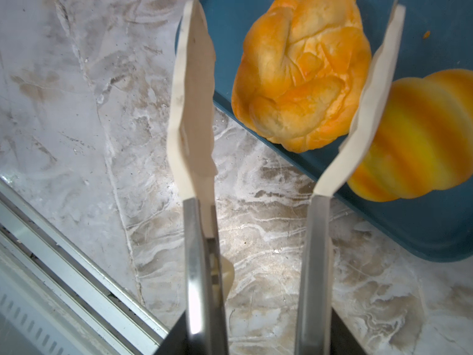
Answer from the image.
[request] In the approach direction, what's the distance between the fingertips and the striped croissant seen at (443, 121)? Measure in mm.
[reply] 44 mm more.
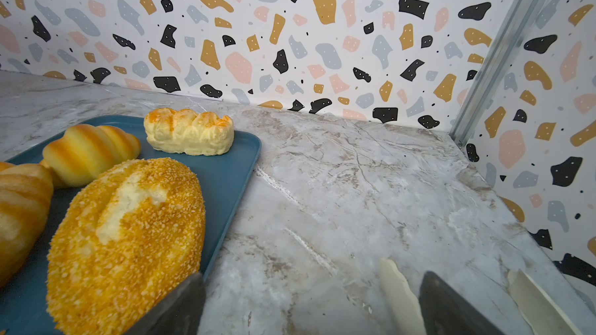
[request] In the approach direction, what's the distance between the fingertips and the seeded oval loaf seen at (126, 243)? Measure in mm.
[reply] 46 mm more.
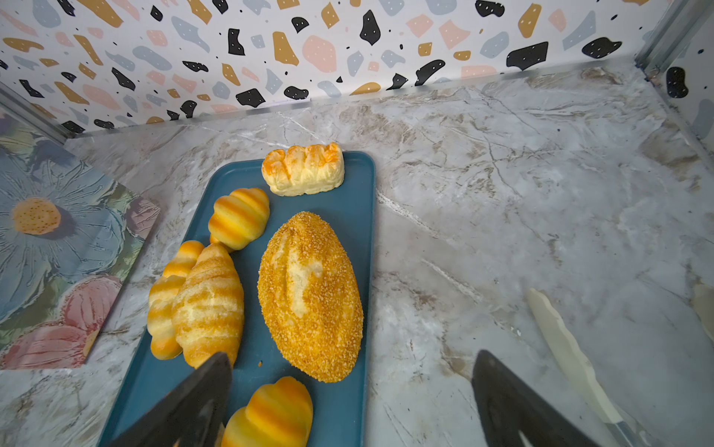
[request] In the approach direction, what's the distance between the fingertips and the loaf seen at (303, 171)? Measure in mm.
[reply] 255 mm more.
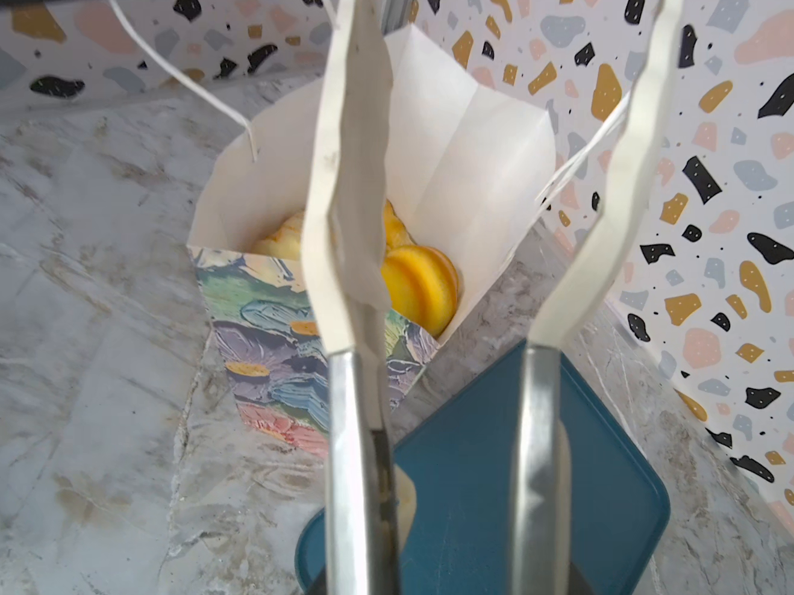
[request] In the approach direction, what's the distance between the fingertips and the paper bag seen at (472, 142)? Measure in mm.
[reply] 266 mm more.
